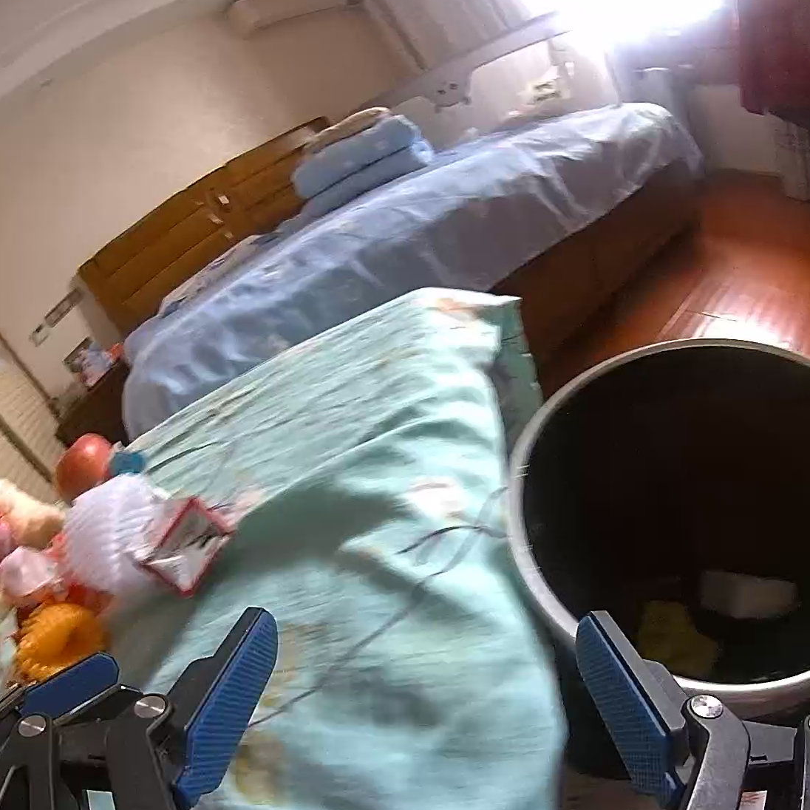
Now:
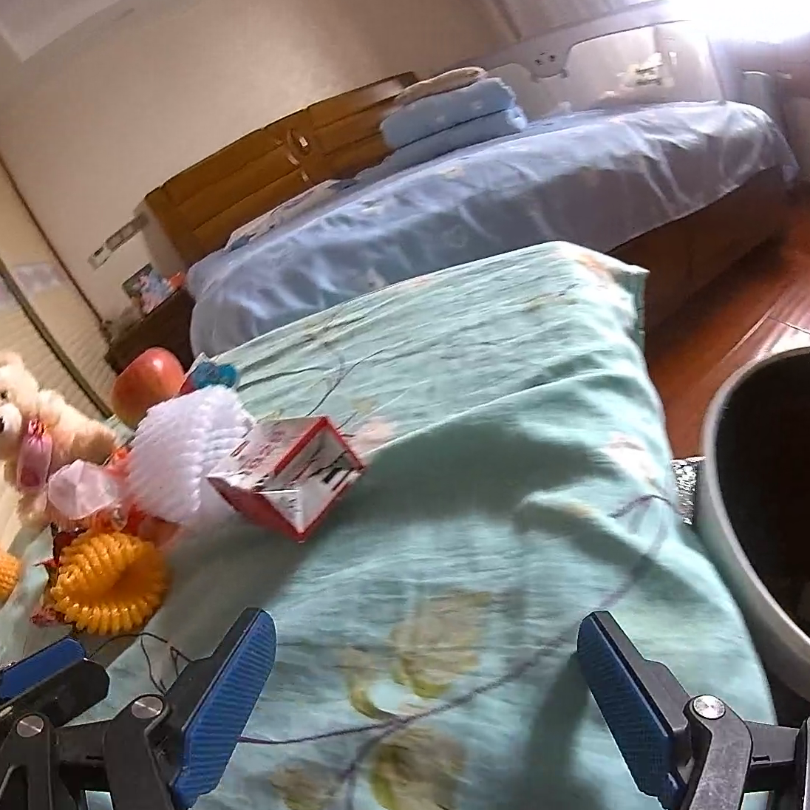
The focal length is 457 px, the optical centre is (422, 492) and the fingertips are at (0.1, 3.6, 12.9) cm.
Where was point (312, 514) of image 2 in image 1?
[194, 574]
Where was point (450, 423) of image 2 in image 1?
[292, 487]
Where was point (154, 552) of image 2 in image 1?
[92, 617]
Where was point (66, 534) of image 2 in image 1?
[24, 610]
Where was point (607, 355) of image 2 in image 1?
[431, 402]
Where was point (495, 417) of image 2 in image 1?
[322, 478]
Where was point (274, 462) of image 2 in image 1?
[160, 537]
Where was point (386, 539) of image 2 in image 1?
[249, 589]
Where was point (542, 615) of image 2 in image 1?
[339, 638]
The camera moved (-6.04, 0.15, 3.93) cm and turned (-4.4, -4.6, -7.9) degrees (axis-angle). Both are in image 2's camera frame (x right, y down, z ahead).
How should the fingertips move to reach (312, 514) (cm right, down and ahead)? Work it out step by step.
Same point in image 1: (194, 574)
Lens distortion: too large to triangulate
Estimated depth ~ 19.0 cm
Right of the camera = (x - centre x) * depth / focal length = (312 - 422) * 19.0 / 457 = -4.6 cm
Down from the camera = (y - centre y) * depth / focal length = (514 - 492) * 19.0 / 457 = 0.9 cm
Offset = (right, down, depth) - fingertips = (-4.6, 0.9, 19.0) - (0.1, 3.6, 12.9) = (-4.7, -2.7, 6.1) cm
Between the fingers? no
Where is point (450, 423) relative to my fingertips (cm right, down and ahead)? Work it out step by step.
Same point in image 1: (292, 487)
Lens distortion: small
Corrected for the turn = (292, 487) rotated by (4.4, 4.6, 7.9) degrees = (334, 437)
Disparity in x = 334 - 450 = -116 px
Pixels from centre = 334 - 422 = -88 px
Depth = (focal length * move right - pixels from centre * move ahead) / disparity = (457 * (-6.04) - (-88) * 3.93) / (-116) = (-2760.28 - (-345.84)) / (-116) = -2414.44 / (-116) = 20.8 cm
Right of the camera = (x - centre x) * depth / focal length = (450 - 422) * 20.8 / 457 = 1.3 cm
Down from the camera = (y - centre y) * depth / focal length = (423 - 492) * 20.8 / 457 = -3.1 cm
Offset = (right, down, depth) - fingertips = (1.3, -3.1, 20.8) - (0.1, 3.6, 12.9) = (1.2, -6.7, 7.9) cm
Between the fingers? no
